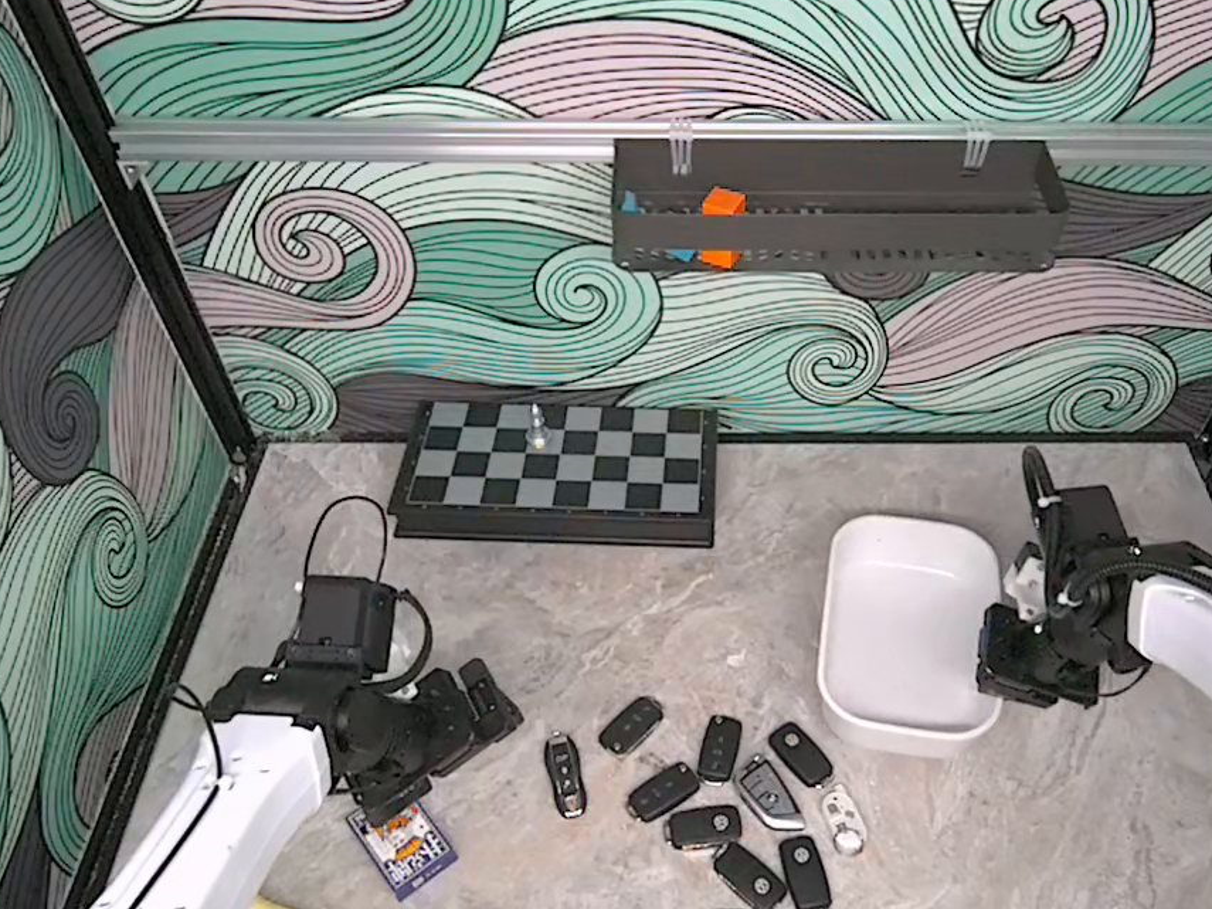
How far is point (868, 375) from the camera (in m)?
1.215
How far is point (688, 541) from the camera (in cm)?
113.4
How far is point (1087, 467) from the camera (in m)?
1.215
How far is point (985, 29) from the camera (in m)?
0.910
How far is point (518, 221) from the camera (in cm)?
106.4
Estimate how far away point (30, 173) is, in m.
0.891
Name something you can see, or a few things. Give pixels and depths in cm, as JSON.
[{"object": "orange block in tray", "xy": [717, 200], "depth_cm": 88.4}, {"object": "black chessboard", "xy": [603, 474], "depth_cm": 115.5}]
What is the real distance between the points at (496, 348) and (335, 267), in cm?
20.1
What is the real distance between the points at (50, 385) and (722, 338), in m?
0.665
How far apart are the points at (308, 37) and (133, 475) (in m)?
0.471
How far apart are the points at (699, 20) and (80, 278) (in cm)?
61.8
